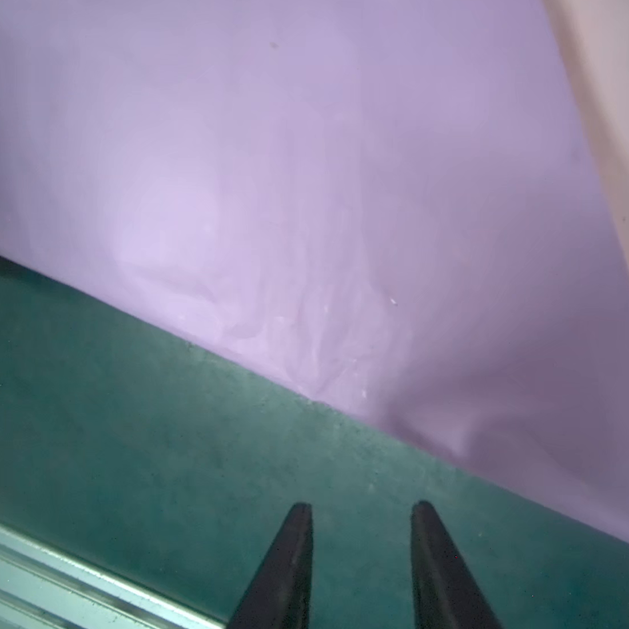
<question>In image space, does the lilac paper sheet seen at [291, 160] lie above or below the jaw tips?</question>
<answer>The lilac paper sheet seen at [291, 160] appears above the jaw tips in the 2D image.</answer>
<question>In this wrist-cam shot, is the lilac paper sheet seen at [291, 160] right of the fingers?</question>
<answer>no</answer>
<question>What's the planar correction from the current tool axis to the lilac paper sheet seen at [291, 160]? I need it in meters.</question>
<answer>It's 0.016 m to the left and 0.073 m up in the gripper's frame.</answer>
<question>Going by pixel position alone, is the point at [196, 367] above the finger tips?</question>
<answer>Yes.</answer>
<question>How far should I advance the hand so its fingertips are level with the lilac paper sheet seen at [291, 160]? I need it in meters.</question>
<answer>The lilac paper sheet seen at [291, 160]: 0.054 m.</answer>
